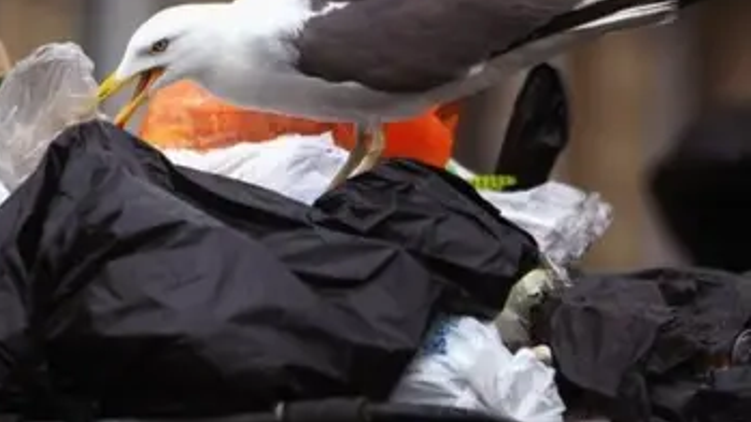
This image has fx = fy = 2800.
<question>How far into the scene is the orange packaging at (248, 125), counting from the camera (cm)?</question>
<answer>The depth is 240.8 cm.</answer>
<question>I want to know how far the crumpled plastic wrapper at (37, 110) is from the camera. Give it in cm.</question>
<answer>Close to 223.2 cm.</answer>
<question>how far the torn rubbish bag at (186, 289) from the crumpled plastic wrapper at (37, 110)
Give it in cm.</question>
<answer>Close to 42.1 cm.</answer>
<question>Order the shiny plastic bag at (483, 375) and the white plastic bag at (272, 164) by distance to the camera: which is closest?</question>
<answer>The shiny plastic bag, it seems.</answer>
